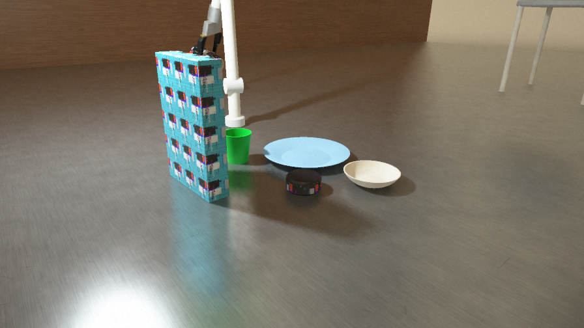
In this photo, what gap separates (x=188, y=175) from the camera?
871 mm

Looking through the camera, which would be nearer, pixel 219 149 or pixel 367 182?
pixel 219 149

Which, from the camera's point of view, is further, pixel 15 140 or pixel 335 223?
pixel 15 140

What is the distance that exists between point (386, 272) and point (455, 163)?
57.5cm

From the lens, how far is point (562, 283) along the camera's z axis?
1.945 ft

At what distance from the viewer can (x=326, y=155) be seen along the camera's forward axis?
1.09 m

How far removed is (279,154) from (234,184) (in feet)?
0.71

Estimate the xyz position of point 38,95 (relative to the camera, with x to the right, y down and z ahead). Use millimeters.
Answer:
(-1223, -328, 1794)

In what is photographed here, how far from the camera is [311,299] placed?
0.55 meters

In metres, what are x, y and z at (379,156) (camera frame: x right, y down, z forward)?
(0.259, -0.022, 1.102)

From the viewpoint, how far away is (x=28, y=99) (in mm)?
1728

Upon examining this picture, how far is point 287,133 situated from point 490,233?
0.74 meters

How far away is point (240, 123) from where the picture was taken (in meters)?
1.35

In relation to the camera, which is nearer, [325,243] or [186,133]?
[325,243]

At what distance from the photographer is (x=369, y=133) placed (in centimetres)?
130.6

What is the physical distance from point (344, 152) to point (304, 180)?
0.26m

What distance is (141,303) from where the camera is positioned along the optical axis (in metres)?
0.54
